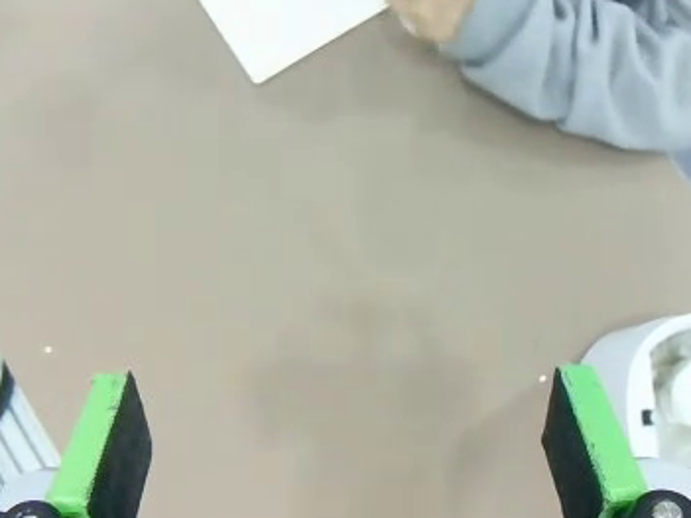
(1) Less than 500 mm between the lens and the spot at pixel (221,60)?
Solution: nope
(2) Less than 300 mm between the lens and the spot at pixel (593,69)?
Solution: nope
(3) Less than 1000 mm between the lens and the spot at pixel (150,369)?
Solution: yep
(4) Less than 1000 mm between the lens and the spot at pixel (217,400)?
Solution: yep
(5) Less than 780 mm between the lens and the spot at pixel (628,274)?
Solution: yep
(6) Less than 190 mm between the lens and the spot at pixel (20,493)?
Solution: yep
